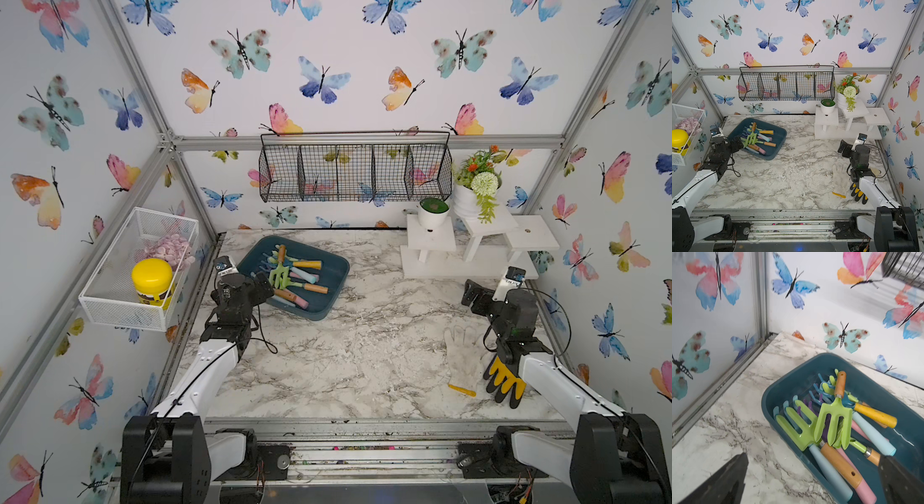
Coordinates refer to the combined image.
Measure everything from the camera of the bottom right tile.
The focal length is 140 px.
Input: What forward advance puts the fingertips level with the lime-green hand rake seen at column 833, row 419? Give it in centimeters. Reply in plain English.
Output: Projected onto the approach axis, the distance from the fingertips to the lime-green hand rake seen at column 833, row 419 comes to 17.0 cm.
Input: How far left or right of the fingertips is the lime-green hand rake seen at column 833, row 419? Give it in centimeters. Reply in plain English.
Output: Taken left-right from the claw, the lime-green hand rake seen at column 833, row 419 is located 4.6 cm to the right.
